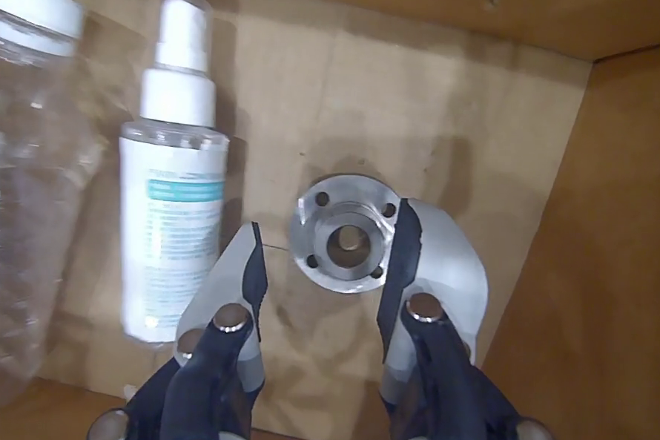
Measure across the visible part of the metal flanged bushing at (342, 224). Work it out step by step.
Real size: about 5.4 cm
Endpoints: (331, 289), (352, 175)
Size in pixels = sqrt((352 - 331)^2 + (289 - 175)^2) = 116 px
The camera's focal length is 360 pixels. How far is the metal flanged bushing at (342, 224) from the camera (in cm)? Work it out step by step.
Depth = focal length * real size / size in pixels = 360 * 5.4 / 116 = 16.8 cm
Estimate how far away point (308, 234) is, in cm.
16.3
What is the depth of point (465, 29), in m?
0.140
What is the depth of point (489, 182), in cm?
15.5
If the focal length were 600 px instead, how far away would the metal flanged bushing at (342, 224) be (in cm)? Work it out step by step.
Depth = focal length * real size / size in pixels = 600 * 5.4 / 116 = 27.9 cm
